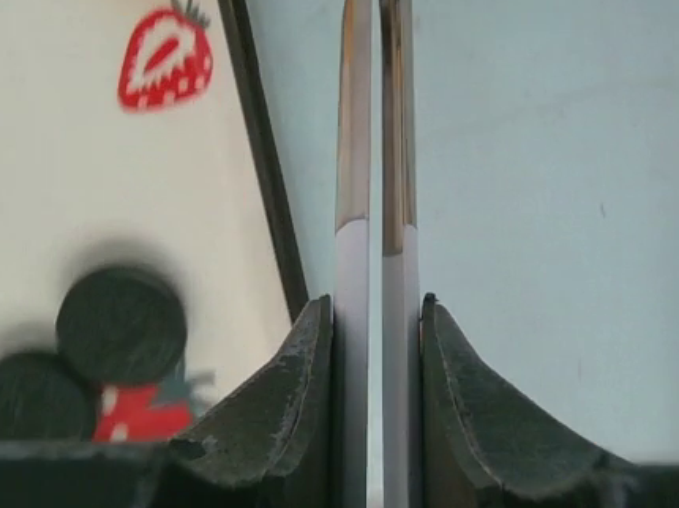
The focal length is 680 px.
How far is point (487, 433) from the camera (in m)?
0.081
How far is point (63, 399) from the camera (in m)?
0.249
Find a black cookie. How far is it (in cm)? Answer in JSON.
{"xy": [119, 317], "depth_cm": 24.2}
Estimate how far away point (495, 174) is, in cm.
25.3
